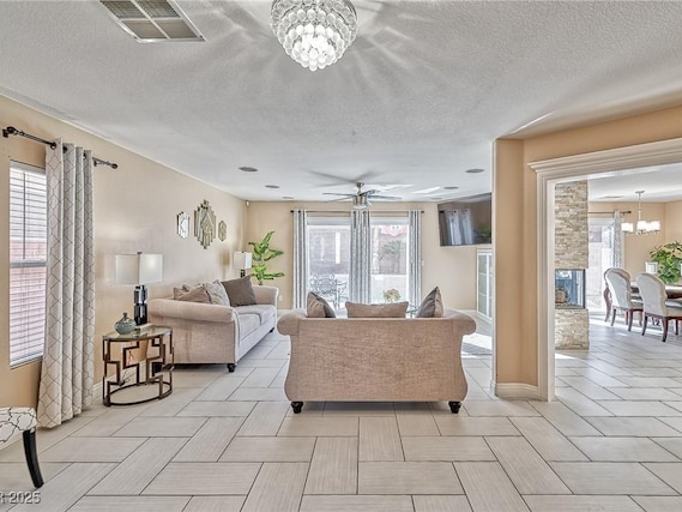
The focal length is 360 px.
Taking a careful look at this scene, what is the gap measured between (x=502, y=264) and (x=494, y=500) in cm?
208

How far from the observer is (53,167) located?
3.01 m

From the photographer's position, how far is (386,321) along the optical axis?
3119 mm

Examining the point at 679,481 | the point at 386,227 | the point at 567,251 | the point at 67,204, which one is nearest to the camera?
the point at 679,481

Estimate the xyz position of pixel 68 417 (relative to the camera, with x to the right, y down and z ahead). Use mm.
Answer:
(-2201, 1313, 3048)

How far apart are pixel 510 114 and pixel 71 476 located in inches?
156

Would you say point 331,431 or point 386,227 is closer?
point 331,431

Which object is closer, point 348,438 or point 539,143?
point 348,438

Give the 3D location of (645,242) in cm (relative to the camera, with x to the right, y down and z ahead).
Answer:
(662, -29, 762)

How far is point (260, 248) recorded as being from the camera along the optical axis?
737 cm

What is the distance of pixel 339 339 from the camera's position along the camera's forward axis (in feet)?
10.3

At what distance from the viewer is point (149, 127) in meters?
3.31

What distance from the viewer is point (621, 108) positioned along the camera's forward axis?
2654 millimetres

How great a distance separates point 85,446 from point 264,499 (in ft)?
4.96

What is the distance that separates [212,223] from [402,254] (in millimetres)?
3903

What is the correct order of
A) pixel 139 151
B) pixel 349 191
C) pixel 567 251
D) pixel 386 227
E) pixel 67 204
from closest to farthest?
pixel 67 204, pixel 139 151, pixel 567 251, pixel 349 191, pixel 386 227

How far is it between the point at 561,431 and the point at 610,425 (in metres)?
0.47

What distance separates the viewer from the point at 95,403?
11.2ft

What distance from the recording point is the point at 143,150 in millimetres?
4091

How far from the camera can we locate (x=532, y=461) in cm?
238

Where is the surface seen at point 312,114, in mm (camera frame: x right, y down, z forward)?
(-224, -1127, 2911)

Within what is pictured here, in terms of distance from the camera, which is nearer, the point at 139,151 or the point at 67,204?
the point at 67,204

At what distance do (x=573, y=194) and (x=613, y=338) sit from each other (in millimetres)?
2443
